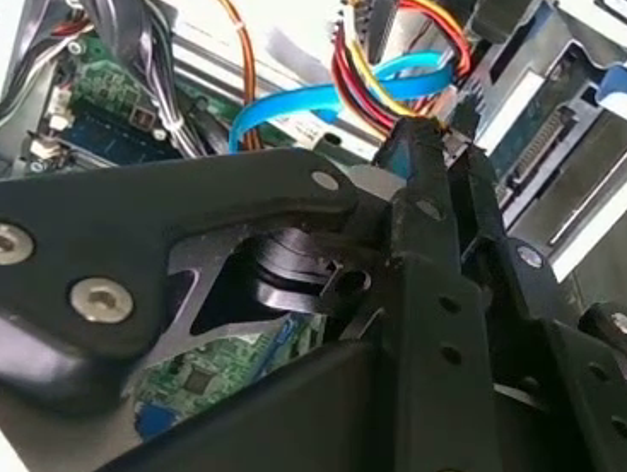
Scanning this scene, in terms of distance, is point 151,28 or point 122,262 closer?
point 122,262

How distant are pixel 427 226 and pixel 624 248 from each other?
193 mm

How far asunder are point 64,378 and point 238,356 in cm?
36.4

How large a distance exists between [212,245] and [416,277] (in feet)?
0.092

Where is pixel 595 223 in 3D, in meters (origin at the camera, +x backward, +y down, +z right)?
(-0.181, -0.003, 0.078)

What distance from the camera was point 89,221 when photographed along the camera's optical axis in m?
0.081

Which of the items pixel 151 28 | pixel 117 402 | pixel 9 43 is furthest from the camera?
pixel 151 28

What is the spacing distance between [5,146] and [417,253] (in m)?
0.325

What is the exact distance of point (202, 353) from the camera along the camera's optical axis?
1.405ft

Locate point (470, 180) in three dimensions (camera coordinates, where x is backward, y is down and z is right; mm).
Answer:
(-142, -12, 34)

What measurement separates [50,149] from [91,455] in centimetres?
29.3

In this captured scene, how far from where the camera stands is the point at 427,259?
10.3 cm

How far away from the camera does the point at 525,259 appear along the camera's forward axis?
0.122m

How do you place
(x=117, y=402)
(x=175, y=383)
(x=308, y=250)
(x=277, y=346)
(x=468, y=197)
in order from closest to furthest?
1. (x=117, y=402)
2. (x=308, y=250)
3. (x=468, y=197)
4. (x=277, y=346)
5. (x=175, y=383)

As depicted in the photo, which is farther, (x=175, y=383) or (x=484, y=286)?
(x=175, y=383)

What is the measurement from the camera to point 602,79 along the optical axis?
0.523 ft

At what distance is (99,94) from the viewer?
33.5 cm

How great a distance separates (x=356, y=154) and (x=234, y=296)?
0.805ft

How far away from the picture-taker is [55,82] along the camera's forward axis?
1.094 feet

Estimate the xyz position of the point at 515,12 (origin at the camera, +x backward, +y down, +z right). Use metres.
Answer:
(-0.136, -0.047, 0.042)

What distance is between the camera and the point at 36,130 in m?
0.330

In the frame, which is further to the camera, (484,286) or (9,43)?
(9,43)

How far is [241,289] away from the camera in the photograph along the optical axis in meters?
0.109
